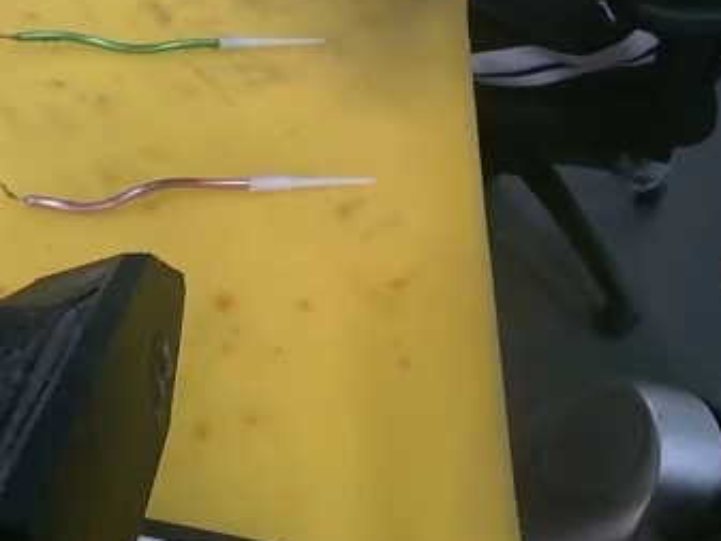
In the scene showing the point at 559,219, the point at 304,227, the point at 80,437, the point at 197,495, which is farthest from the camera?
the point at 559,219

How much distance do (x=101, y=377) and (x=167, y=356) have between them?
0.03 metres

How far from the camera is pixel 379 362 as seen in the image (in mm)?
214

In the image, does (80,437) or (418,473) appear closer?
(80,437)

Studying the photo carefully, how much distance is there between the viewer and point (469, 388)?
0.694ft

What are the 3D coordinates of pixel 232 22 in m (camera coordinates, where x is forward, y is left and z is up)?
(0.307, 0.047, 0.092)

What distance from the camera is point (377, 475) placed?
19.1 cm

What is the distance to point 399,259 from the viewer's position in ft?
0.79

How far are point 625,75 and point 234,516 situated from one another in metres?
0.68

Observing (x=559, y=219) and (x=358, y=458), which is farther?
(x=559, y=219)

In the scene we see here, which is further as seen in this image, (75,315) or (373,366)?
(373,366)

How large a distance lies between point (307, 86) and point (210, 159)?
0.05 meters

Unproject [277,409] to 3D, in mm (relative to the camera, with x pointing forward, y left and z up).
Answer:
(201, 19, -32)

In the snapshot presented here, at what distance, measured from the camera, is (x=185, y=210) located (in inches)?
9.47

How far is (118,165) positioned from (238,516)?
116 mm

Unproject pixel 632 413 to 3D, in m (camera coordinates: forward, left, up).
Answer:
(0.407, -0.130, -0.069)

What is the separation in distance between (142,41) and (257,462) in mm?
167

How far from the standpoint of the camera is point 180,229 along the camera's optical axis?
0.771 feet

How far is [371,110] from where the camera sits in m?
0.28

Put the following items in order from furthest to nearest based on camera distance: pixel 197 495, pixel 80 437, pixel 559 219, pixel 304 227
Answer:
pixel 559 219 → pixel 304 227 → pixel 197 495 → pixel 80 437

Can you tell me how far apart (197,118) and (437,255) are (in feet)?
0.29

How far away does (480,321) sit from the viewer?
228 mm

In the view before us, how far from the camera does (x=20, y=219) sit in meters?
0.23
